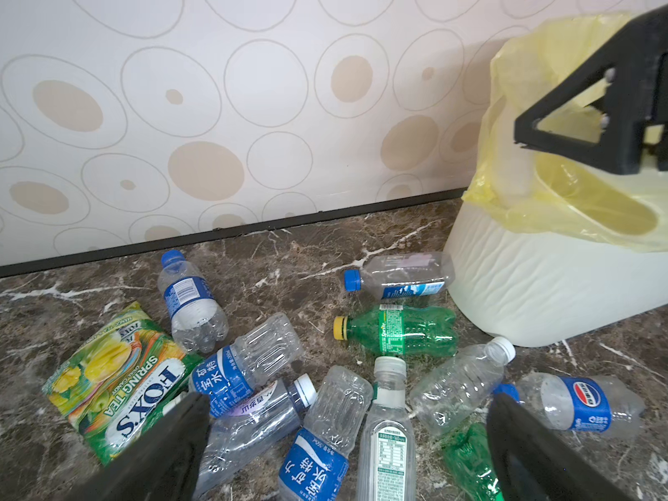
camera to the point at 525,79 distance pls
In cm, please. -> It's 21.4 cm away.
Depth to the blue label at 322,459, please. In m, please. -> Depth: 0.280 m.
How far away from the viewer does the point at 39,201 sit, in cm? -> The depth is 41.9 cm.
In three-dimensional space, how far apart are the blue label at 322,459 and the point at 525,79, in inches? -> I get 14.4 in.
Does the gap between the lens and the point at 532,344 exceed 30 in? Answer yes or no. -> no
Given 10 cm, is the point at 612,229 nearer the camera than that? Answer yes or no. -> no
